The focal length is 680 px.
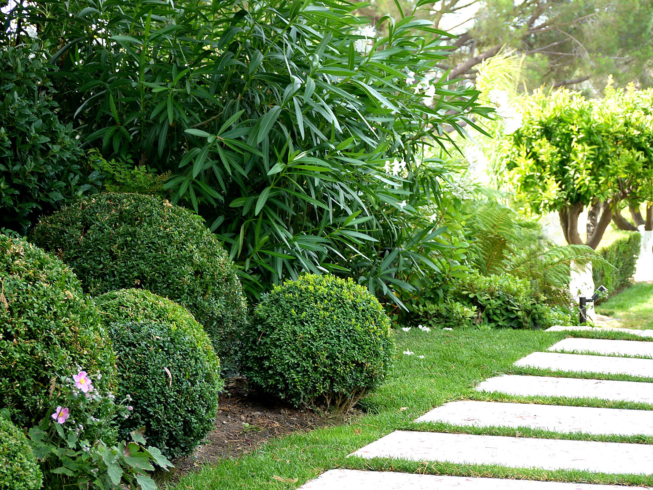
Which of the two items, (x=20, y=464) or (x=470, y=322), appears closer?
(x=20, y=464)

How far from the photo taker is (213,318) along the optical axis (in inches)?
134

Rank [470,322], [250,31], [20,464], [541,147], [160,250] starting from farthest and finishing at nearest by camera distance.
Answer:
[541,147] > [470,322] > [250,31] > [160,250] > [20,464]

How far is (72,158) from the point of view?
11.7 ft

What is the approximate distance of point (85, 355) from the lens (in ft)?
7.32

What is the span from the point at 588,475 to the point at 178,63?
3.13m

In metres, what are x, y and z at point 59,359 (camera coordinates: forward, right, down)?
(2.14, -0.83, 0.36)

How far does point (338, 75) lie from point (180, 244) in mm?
1437

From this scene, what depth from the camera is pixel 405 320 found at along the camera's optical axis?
6.02m

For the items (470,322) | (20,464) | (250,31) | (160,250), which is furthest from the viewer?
(470,322)

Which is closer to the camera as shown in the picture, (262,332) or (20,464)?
(20,464)

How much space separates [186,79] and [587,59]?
16324 millimetres

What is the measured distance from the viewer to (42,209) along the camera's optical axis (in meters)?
3.59

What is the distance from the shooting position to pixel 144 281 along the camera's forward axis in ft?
10.5

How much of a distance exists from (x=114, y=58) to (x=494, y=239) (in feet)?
14.1

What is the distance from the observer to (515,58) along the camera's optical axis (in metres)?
14.9

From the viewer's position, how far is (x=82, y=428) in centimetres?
211

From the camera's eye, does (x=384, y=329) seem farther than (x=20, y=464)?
Yes

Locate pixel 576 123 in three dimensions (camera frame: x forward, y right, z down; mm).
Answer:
(9179, 3406, -1662)

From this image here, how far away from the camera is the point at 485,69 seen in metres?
11.0

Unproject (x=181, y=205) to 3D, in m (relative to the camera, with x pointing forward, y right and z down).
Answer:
(3.72, -0.79, -0.21)

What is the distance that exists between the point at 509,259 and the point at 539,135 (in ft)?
10.4

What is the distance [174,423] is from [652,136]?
9.12 meters
